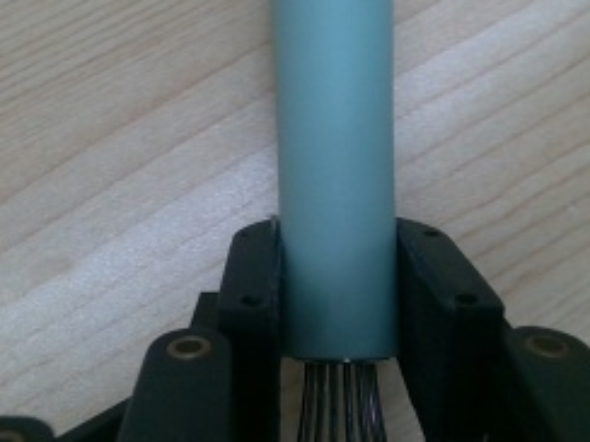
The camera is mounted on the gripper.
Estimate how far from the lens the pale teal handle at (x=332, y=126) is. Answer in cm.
Roughly 8.6 cm.
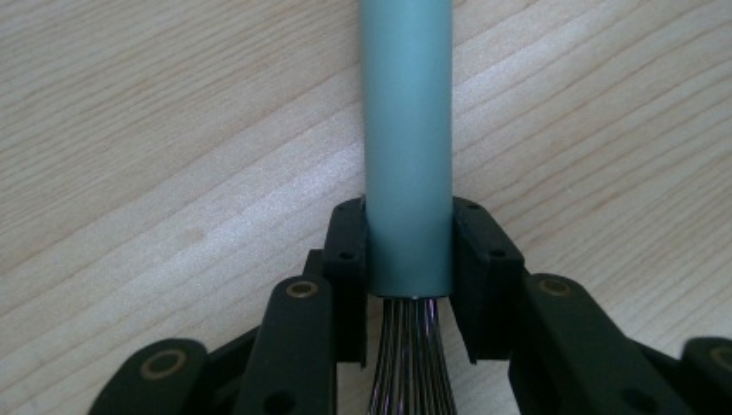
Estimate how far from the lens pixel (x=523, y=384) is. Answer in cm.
Roughly 7.1 cm.
